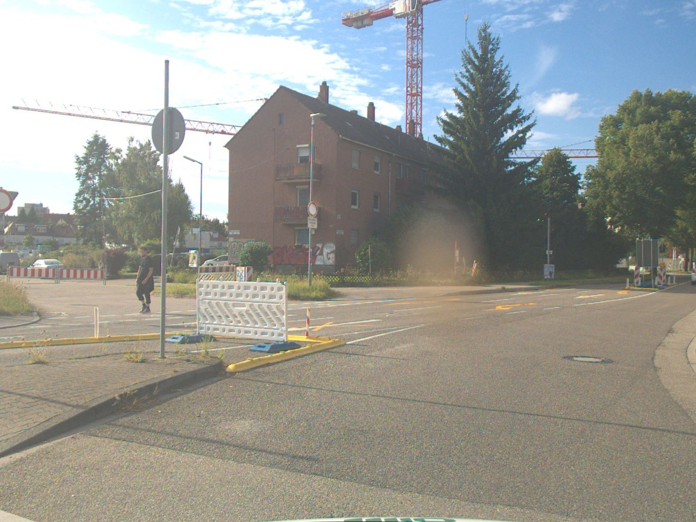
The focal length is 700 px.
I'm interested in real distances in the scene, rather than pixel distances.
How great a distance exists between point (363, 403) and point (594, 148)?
7083 centimetres

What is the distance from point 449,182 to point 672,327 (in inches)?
1423

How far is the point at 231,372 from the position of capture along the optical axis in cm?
914

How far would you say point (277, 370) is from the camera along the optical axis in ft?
31.3

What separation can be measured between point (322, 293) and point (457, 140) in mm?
28377

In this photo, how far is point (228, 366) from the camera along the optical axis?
955 cm

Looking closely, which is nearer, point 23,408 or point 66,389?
point 23,408

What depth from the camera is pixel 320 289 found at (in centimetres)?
2877

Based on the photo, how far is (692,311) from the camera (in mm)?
24194

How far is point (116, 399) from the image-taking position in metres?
6.85

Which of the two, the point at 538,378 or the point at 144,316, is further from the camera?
the point at 144,316

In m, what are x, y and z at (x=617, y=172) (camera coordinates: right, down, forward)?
(22.12, -6.91, 57.23)

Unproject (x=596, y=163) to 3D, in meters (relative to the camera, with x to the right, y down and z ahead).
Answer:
(21.48, -8.00, 60.17)

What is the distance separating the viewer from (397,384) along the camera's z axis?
856 cm

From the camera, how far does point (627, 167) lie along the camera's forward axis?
57.1 m

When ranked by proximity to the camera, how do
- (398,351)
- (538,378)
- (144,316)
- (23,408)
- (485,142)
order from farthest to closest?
(485,142)
(144,316)
(398,351)
(538,378)
(23,408)

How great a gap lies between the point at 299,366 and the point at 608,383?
13.4 feet

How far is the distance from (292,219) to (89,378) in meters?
40.9

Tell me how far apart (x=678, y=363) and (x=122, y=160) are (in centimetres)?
6677

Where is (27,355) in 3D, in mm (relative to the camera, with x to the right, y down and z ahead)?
(-4869, 1371, 10782)

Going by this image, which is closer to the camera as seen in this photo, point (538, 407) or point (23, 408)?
point (23, 408)

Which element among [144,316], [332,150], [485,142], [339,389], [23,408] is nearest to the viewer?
[23,408]

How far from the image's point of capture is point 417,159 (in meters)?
59.4
